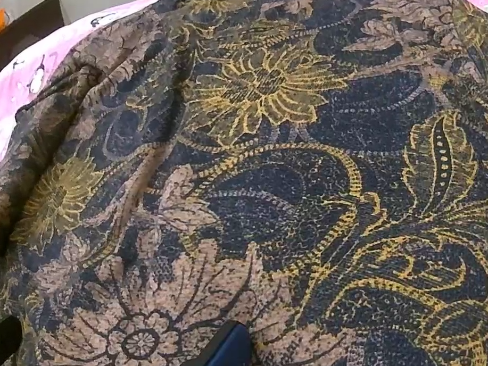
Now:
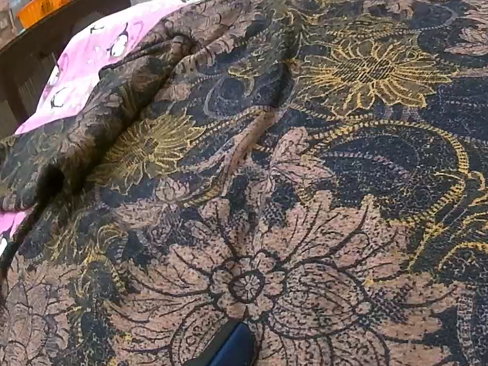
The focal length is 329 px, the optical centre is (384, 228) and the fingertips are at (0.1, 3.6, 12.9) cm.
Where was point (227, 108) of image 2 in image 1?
[123, 146]
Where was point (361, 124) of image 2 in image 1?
[246, 153]
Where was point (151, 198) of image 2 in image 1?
[60, 258]
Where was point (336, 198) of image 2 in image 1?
[221, 248]
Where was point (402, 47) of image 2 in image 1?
[296, 51]
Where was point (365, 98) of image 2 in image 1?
[252, 120]
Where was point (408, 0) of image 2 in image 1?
out of view
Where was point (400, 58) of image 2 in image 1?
[293, 65]
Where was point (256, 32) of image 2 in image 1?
[154, 54]
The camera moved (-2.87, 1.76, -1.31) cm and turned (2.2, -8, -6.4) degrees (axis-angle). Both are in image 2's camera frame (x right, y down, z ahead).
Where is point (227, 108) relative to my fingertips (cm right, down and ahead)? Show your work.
Match in image 1: (123, 146)
Lens distortion: too large to triangulate
Depth ~ 18.2 cm
Right of the camera ~ -9.9 cm
Down from the camera ~ -7.7 cm
Offset = (right, down, depth) - fingertips = (-9.9, -7.7, 18.2) - (0.1, 3.6, 12.9) = (-10.0, -11.3, 5.3) cm
Is that point where the fingertips would close? no
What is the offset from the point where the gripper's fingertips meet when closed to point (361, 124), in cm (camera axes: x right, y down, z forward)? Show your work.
Match in image 1: (246, 153)
Lens distortion: too large to triangulate
Depth ~ 16.5 cm
Right of the camera ~ -1.2 cm
Down from the camera ~ -5.4 cm
Offset = (right, down, depth) - fingertips = (-1.2, -5.4, 16.5) - (0.1, 3.6, 12.9) = (-1.3, -9.0, 3.6) cm
Is that point where the fingertips would close? no
